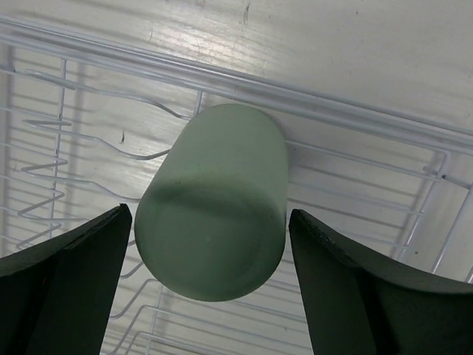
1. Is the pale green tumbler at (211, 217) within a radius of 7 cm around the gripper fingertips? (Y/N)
Y
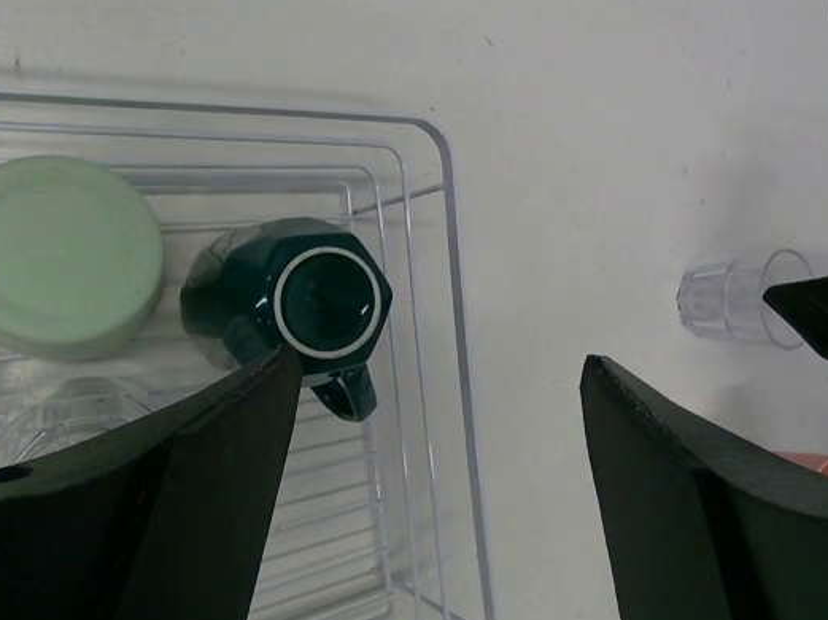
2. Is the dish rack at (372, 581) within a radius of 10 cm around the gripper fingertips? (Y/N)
N
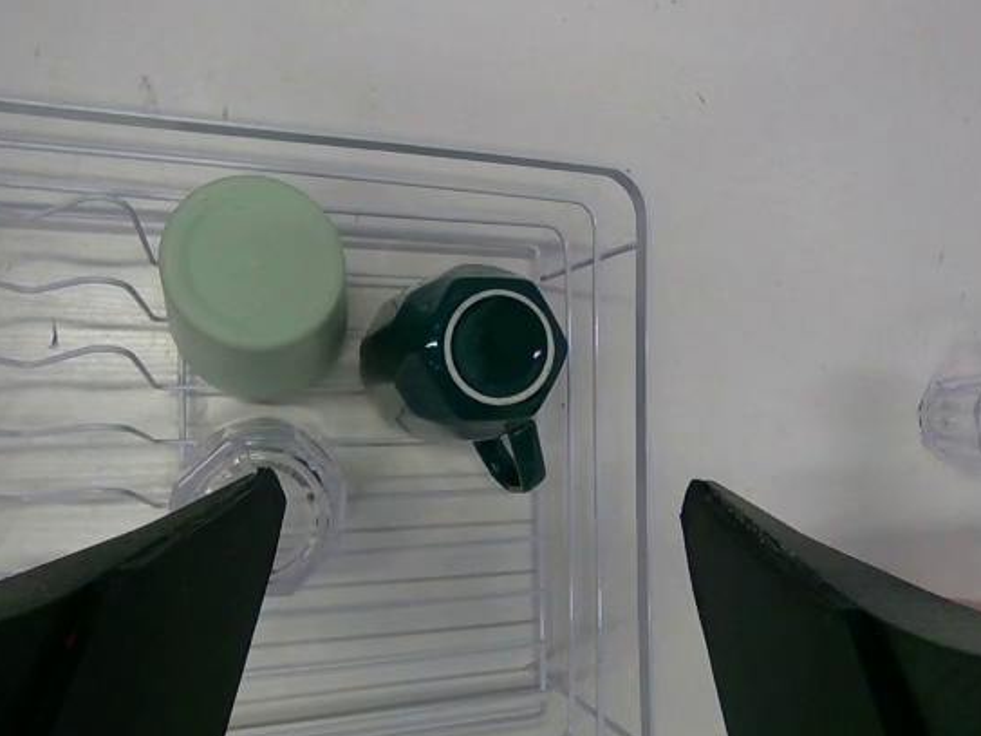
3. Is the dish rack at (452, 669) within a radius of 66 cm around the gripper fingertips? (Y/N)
Y
